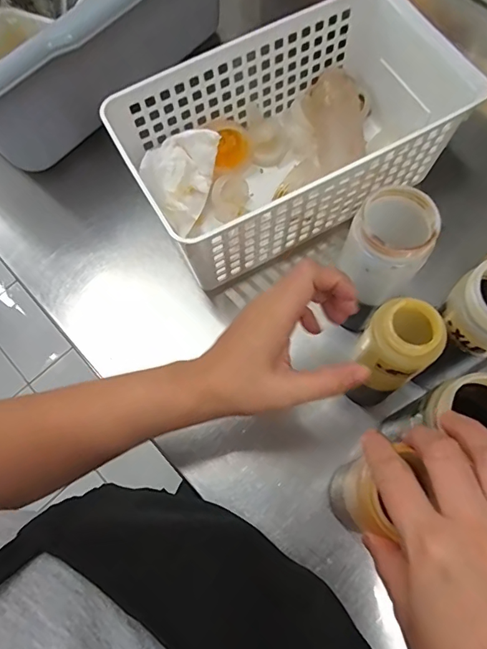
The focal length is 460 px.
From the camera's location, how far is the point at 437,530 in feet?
0.641

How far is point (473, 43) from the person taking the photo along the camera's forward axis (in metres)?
0.646

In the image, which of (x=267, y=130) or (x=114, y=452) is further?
(x=267, y=130)

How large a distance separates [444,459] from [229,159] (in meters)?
0.393

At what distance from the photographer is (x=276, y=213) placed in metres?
0.380

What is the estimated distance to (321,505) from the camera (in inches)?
15.34

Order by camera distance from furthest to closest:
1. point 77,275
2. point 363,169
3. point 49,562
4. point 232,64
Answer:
point 77,275 → point 232,64 → point 363,169 → point 49,562

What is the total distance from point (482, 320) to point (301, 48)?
1.072 feet

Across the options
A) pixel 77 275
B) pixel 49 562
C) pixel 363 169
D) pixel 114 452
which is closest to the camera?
pixel 49 562

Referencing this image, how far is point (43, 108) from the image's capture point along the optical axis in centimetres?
45.7

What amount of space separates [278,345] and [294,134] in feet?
0.978

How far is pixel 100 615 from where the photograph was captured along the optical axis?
157mm

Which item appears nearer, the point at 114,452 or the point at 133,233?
the point at 114,452

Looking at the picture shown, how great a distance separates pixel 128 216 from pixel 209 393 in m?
0.279

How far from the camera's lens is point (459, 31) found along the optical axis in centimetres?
65.2

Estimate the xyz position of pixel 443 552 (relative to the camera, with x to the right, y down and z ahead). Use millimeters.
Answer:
(82, 93, 188)

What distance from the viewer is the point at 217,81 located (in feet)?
1.446

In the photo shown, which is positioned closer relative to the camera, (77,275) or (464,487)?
(464,487)

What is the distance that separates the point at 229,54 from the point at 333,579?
1.507ft

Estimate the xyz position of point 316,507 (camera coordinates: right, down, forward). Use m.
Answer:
(0.061, 0.154, 0.389)

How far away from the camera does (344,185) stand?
0.396 meters

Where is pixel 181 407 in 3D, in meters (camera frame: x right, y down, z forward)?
(-0.040, 0.053, 0.298)

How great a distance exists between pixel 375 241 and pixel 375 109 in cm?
27.1
